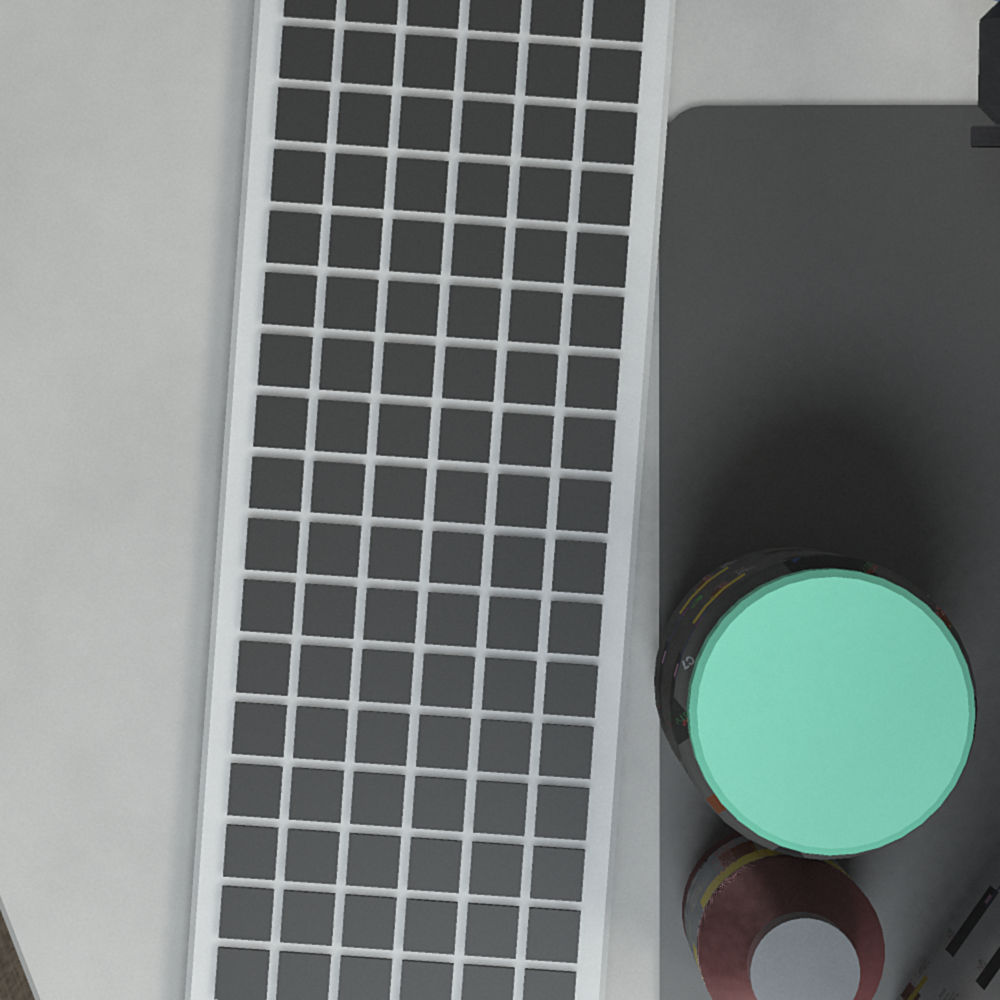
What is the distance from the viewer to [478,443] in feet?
3.153

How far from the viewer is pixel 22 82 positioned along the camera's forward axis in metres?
0.977

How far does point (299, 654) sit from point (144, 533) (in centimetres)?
6.3

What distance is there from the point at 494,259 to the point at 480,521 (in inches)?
3.18

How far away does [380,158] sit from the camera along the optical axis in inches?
37.81

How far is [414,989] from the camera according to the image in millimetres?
962

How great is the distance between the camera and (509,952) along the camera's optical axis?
0.962 meters

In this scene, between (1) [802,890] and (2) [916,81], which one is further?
(2) [916,81]

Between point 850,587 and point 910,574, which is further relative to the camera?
point 910,574

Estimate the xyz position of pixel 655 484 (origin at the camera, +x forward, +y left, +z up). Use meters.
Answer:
(0.978, -0.049, 0.005)

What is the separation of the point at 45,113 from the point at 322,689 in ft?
0.658

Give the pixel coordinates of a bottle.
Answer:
[780,926]

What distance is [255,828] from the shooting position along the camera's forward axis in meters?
0.962

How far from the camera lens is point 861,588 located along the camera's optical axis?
842 millimetres

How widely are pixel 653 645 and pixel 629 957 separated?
0.098 metres

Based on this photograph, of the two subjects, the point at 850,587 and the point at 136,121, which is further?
the point at 136,121

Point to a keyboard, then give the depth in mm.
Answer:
[430, 499], 964 mm

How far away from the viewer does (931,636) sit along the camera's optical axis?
2.764 feet

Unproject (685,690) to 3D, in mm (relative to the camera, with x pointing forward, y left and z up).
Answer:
(860, -51, -53)
